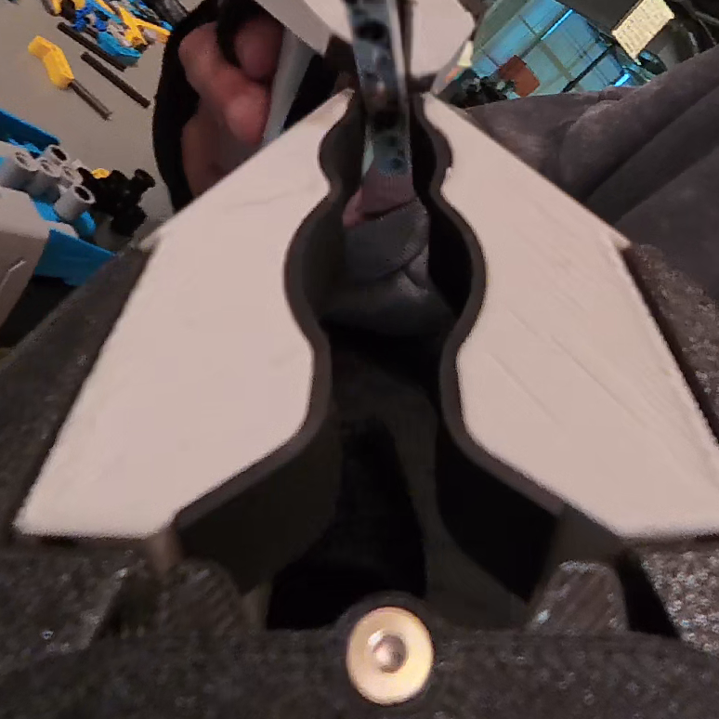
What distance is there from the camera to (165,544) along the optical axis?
0.228 feet

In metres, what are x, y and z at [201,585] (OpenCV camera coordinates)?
(-0.012, 0.016, 0.066)

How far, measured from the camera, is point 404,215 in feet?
1.169

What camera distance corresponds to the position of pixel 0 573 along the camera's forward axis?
0.068 metres

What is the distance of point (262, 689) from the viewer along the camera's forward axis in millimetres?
57

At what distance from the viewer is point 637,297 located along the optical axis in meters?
0.086

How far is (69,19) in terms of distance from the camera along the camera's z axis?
0.439m

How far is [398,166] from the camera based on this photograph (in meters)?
0.142

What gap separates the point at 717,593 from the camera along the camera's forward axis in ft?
0.211

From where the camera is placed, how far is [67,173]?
210mm
